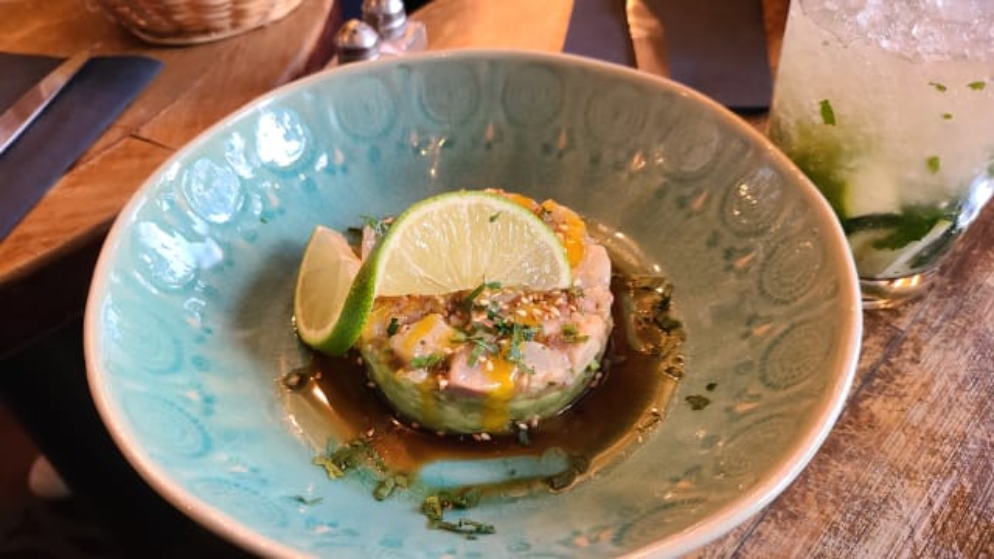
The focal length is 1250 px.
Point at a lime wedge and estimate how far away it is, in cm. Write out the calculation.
Location: (424, 263)
Edges: (294, 303), (549, 229)
Apparent size = √((549 − 294)² + (303 − 229)²) = 266 px
Physical size ≈ 7.3 cm
Distance from the camera = focal length × physical size ÷ apparent size = 1250 × 7.3 ÷ 266 = 34.3 cm
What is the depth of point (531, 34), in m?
0.451
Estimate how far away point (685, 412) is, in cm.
32.6
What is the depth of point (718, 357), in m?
0.335
